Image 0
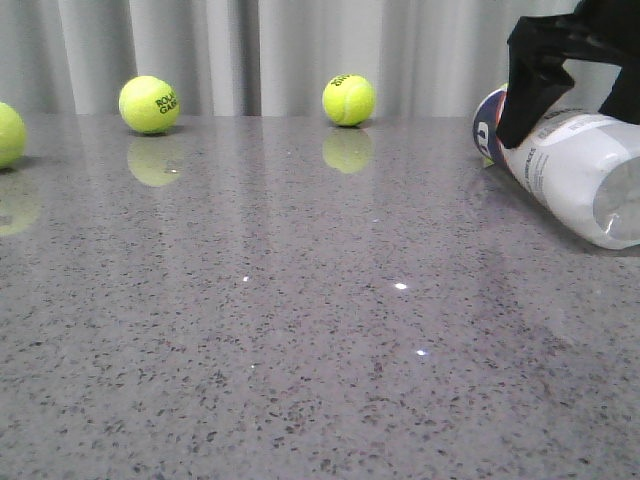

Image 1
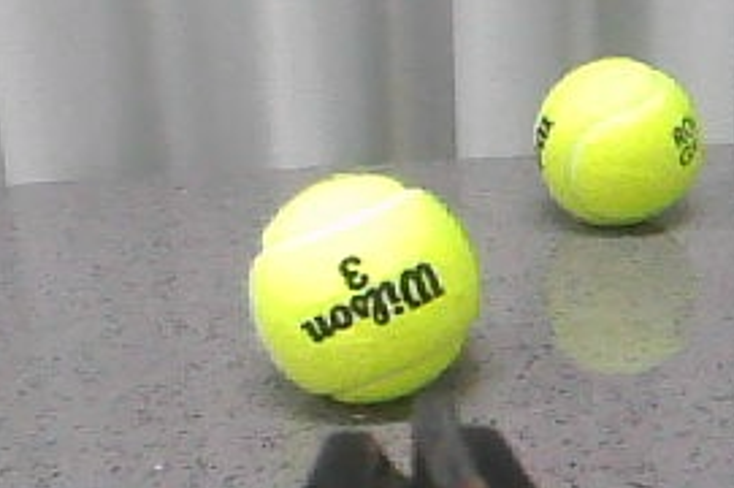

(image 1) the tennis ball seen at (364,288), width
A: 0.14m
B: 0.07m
B
